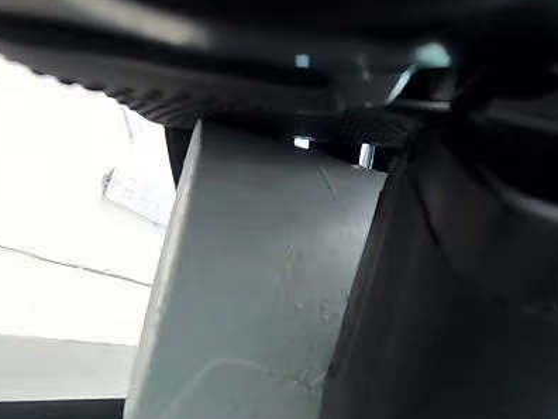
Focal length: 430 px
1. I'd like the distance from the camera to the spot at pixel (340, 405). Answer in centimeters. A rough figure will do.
6 cm
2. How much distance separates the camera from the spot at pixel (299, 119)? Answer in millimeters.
74 mm
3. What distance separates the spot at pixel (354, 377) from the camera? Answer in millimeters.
61 mm
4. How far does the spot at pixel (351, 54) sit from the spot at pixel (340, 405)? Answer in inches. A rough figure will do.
2 in
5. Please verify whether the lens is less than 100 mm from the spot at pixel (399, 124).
yes
